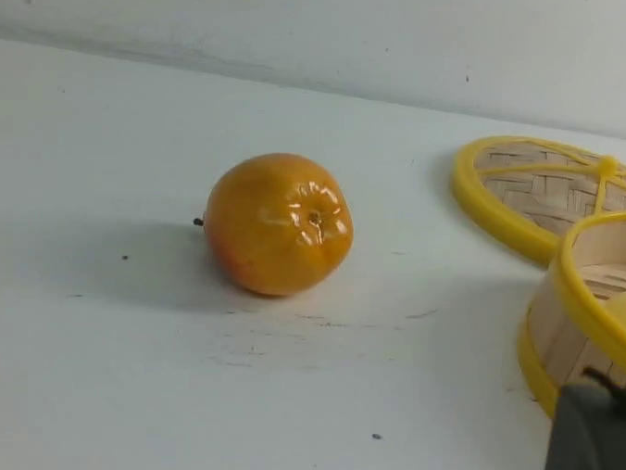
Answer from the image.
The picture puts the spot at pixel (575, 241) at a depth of 51.4 cm.
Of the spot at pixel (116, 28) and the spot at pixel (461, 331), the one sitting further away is the spot at pixel (116, 28).
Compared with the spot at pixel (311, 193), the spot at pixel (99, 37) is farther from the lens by 29.0 cm.
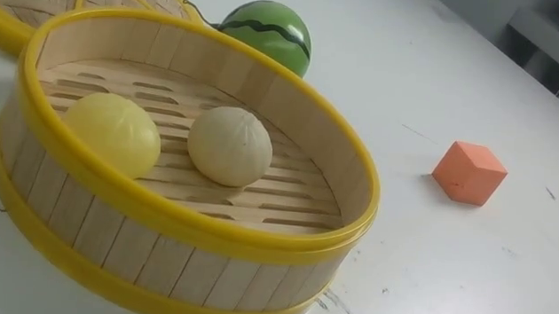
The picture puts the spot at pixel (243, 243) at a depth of 38.5 cm.
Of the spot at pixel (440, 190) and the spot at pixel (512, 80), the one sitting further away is the spot at pixel (512, 80).
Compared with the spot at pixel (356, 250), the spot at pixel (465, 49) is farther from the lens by 52.7 cm.
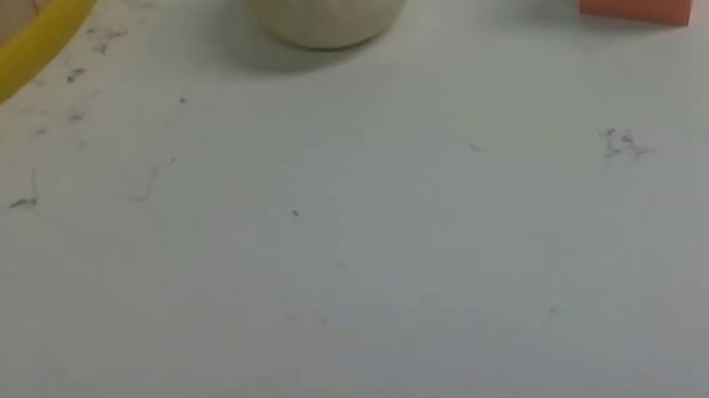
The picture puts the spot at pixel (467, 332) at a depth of 26.9 cm.
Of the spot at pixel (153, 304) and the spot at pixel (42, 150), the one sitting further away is the spot at pixel (42, 150).
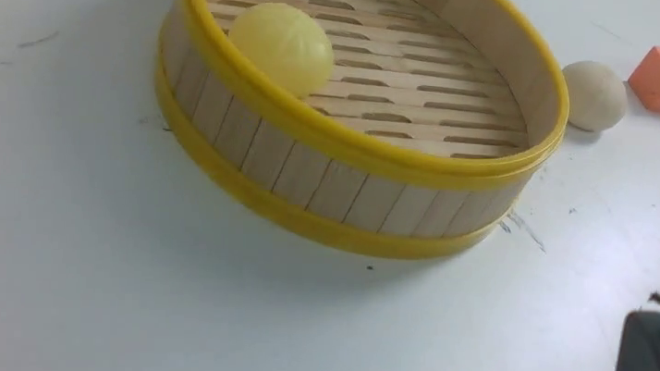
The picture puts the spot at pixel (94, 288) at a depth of 34.9 cm.
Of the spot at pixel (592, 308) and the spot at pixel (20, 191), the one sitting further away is the spot at pixel (592, 308).
